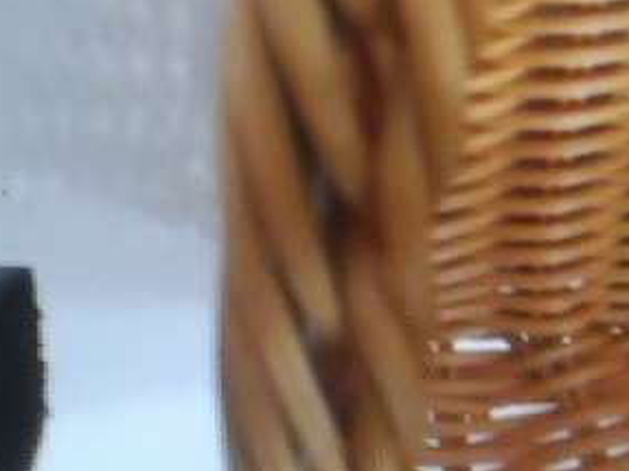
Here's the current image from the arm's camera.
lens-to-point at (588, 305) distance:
8 in.
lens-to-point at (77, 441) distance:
8 in.
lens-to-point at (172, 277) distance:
7 in.
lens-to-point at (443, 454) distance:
8 in.
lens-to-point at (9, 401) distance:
5 in.
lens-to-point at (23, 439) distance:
5 in.
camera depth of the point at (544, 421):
8 in.
